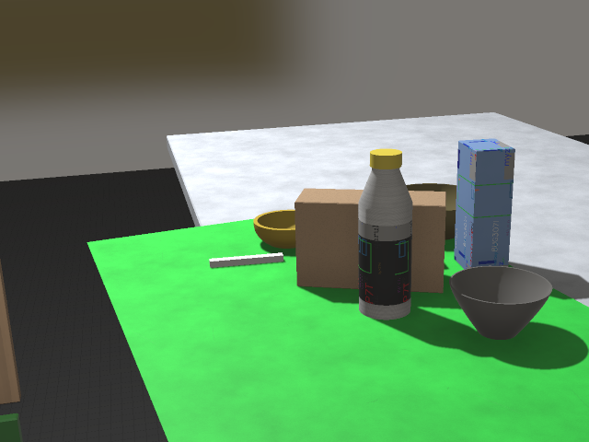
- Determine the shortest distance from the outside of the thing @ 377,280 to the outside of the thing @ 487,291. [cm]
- 4.2 cm
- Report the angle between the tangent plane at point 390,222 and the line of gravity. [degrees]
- 0°
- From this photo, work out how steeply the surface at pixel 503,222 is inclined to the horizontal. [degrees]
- 90°
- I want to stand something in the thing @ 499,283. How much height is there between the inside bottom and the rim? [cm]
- 3.9 cm
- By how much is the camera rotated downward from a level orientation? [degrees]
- 18°
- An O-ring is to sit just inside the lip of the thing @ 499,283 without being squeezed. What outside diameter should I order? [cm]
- 8.8 cm
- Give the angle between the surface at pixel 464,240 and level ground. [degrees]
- 90°
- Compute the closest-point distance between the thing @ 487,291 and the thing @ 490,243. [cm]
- 9.0 cm
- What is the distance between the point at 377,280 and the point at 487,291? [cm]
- 10.6 cm
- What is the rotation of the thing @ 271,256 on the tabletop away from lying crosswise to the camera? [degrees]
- 9°
